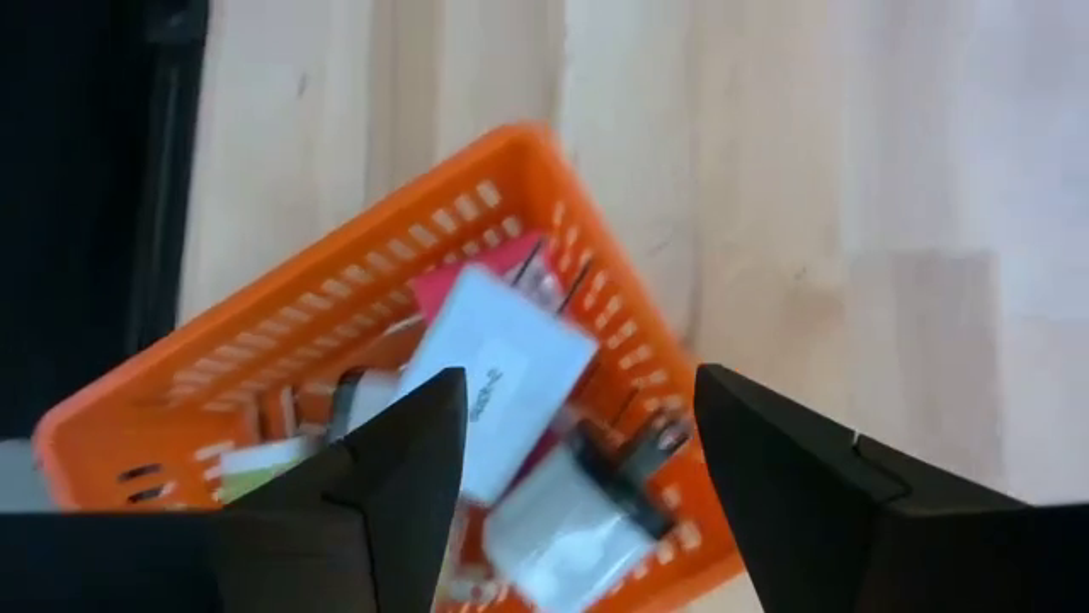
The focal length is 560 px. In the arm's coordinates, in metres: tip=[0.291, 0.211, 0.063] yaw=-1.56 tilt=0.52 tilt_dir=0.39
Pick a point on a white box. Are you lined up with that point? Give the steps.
White box: at (494, 383)
Going straight down, the gripper lands at: (622, 386)
Error right in the picture ≈ -0.027 m
Error up in the picture ≈ 0.002 m
Picture right, in the arm's axes = (cos(yaw), sin(yaw)) = (cos(-1.56), sin(-1.56)) = (0.011, -1.000)
Picture up, in the arm's axes = (-sin(yaw), cos(yaw)) = (1.000, 0.011)
Move = error right × picture right + error up × picture up = -0.027 × (0.011, -1.000) + 0.002 × (1.000, 0.011) = (0.002, 0.027) m
New position = tip + move = (0.291, 0.211) + (0.002, 0.027) = (0.293, 0.238) m
Distance to move = √(0.002² + 0.027²) = 0.027 m
Lined up (within 0.02 m)? 0.027 ≥ 0.02, so no
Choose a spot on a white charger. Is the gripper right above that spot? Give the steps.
White charger: at (570, 509)
Going straight down, the gripper lands at: (622, 386)
Error right in the picture ≈ -0.007 m
Error up in the picture ≈ -0.027 m
Picture right, in the arm's axes = (cos(yaw), sin(yaw)) = (cos(-1.56), sin(-1.56)) = (0.011, -1.000)
Picture up, in the arm's axes = (-sin(yaw), cos(yaw)) = (1.000, 0.011)
Move = error right × picture right + error up × picture up = -0.007 × (0.011, -1.000) + (-0.027) × (1.000, 0.011) = (-0.027, 0.007) m
New position = tip + move = (0.291, 0.211) + (-0.027, 0.007) = (0.264, 0.218) m
Distance to move = √((-0.027)² + 0.007²) = 0.028 m
Lined up (within 0.02 m)? 0.028 ≥ 0.02, so no
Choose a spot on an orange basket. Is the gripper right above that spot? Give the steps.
Orange basket: at (203, 368)
Going straight down, the gripper lands at: (622, 386)
Error right in the picture ≈ -0.115 m
Error up in the picture ≈ 0.005 m
Picture right, in the arm's axes = (cos(yaw), sin(yaw)) = (cos(-1.56), sin(-1.56)) = (0.011, -1.000)
Picture up, in the arm's axes = (-sin(yaw), cos(yaw)) = (1.000, 0.011)
Move = error right × picture right + error up × picture up = -0.115 × (0.011, -1.000) + 0.005 × (1.000, 0.011) = (0.004, 0.115) m
New position = tip + move = (0.291, 0.211) + (0.004, 0.115) = (0.295, 0.326) m
Distance to move = √(0.004² + 0.115²) = 0.115 m
Lined up (within 0.02 m)? 0.115 ≥ 0.02, so no
